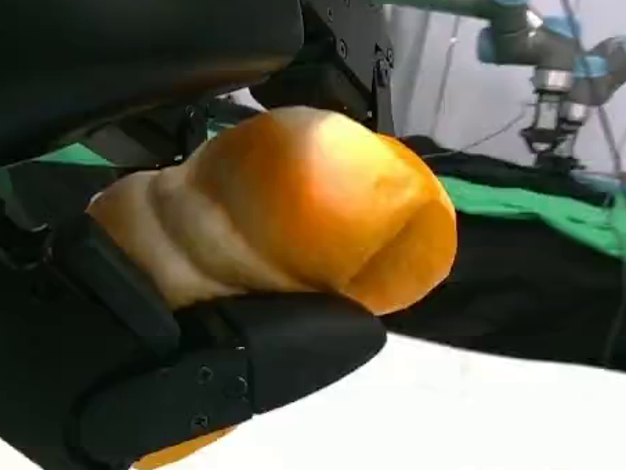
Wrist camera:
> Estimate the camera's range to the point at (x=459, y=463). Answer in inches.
approximately 12.0 in
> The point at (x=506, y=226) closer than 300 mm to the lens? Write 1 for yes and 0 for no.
0
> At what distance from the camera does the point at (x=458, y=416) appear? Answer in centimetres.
approximately 35.5 cm
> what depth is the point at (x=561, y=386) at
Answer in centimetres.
approximately 42.7 cm
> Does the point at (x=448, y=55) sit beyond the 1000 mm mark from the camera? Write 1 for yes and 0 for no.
1
